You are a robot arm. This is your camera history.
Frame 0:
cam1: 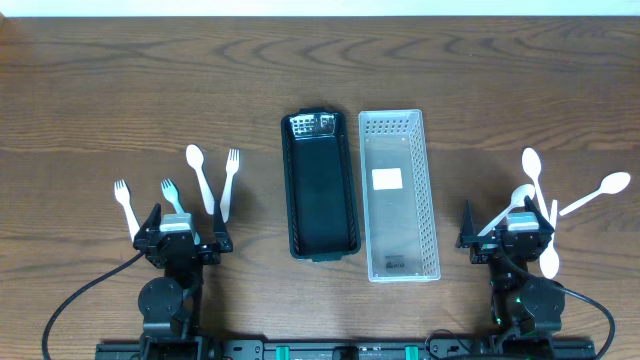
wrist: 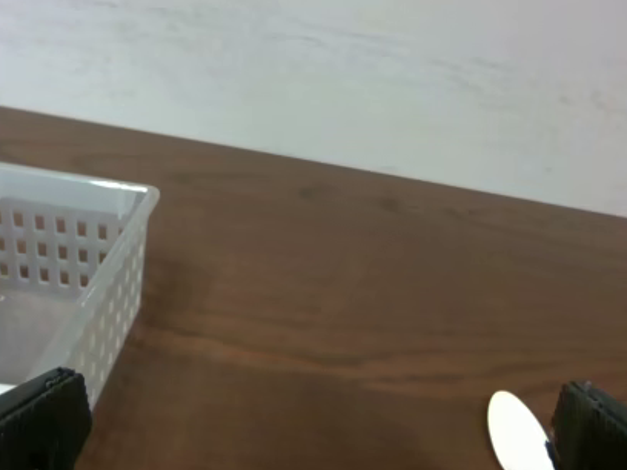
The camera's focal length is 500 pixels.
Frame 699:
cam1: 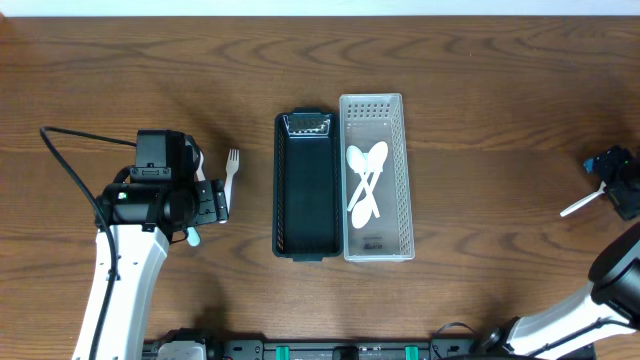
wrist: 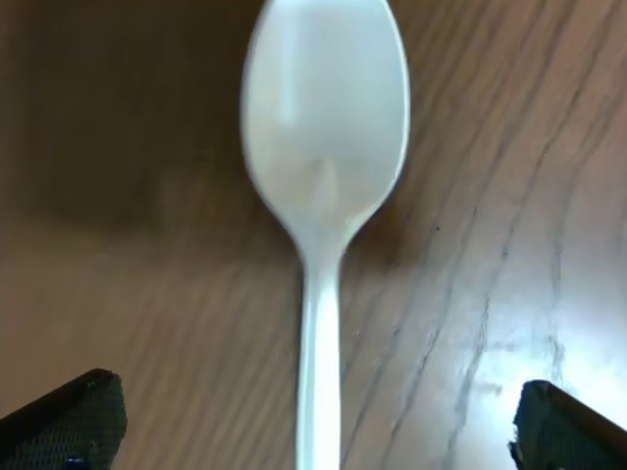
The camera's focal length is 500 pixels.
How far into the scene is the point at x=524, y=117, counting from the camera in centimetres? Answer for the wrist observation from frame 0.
58.2
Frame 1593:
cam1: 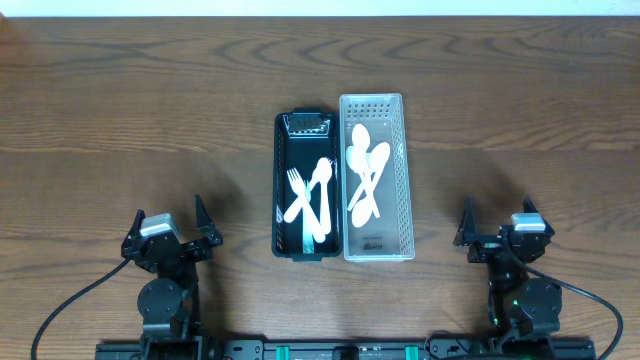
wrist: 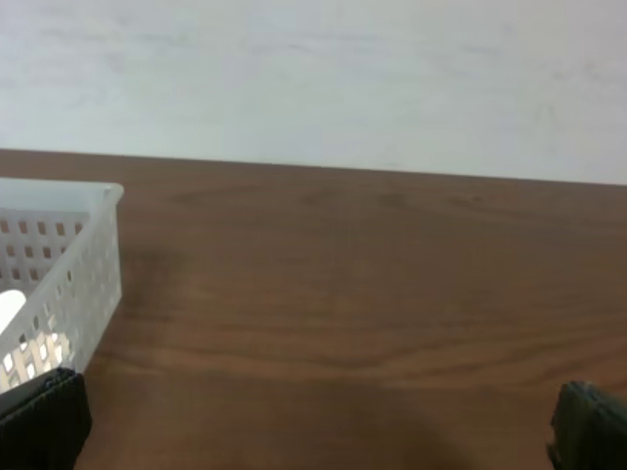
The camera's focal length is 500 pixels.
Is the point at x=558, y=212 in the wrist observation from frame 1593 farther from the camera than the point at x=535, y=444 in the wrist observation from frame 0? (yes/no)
yes
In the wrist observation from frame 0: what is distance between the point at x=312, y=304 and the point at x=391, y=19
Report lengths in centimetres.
33.0
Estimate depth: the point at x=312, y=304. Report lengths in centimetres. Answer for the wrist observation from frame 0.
38.9
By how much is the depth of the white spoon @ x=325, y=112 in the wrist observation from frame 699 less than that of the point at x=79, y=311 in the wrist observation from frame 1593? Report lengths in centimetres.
19.2
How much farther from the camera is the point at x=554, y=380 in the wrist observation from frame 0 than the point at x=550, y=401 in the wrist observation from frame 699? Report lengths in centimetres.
27.7
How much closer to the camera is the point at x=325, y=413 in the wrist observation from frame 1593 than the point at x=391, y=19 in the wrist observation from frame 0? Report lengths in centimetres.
22.6
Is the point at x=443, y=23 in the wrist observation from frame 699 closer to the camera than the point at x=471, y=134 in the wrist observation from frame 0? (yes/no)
yes
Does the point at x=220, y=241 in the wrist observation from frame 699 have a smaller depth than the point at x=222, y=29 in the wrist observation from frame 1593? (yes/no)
yes
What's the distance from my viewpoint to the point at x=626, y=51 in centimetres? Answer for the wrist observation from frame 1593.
54.8
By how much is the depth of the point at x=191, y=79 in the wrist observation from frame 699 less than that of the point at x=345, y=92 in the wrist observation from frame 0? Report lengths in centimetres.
45.4
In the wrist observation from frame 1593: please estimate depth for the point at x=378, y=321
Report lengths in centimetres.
38.2
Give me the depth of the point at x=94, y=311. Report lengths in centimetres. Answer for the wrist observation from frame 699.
13.9
